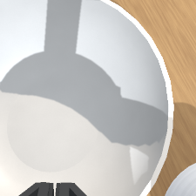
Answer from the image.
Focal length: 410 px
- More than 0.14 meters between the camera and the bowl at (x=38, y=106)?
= Yep
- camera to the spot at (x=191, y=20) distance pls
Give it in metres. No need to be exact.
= 0.32
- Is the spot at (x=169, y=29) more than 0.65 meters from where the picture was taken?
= Nope
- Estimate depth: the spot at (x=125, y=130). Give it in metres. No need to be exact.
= 0.30
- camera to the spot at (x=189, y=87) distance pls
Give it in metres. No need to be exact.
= 0.31
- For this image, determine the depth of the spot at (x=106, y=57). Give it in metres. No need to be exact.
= 0.30
